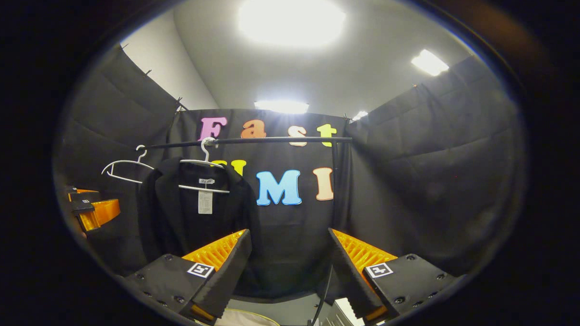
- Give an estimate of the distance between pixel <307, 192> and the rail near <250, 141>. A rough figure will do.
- 0.80 m
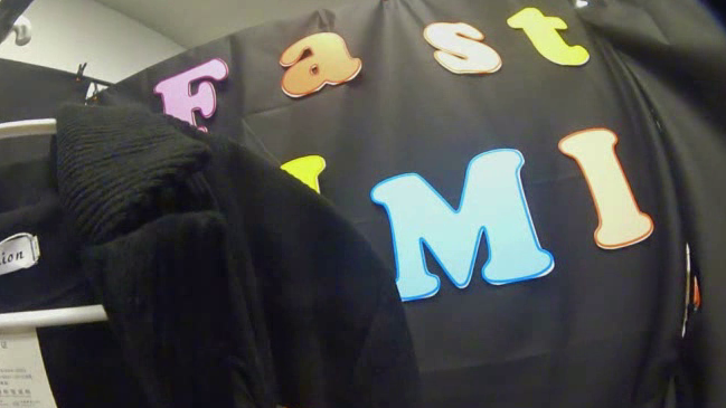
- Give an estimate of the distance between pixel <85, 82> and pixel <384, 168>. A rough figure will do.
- 1.28 m
